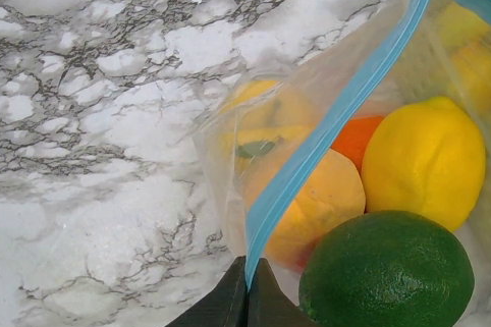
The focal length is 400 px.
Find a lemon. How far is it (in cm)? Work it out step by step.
Position in the image: (424, 164)
Endpoints: (367, 145), (484, 171)
Apparent size = √((484 − 367)² + (171 − 145)²) = 120 px
Actual size ≈ 6.5 cm
Depth = focal length × actual size / apparent size = 400 × 6.5 / 120 = 21.7 cm
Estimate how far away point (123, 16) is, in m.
0.334
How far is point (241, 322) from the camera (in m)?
0.091
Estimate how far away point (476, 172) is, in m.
0.215
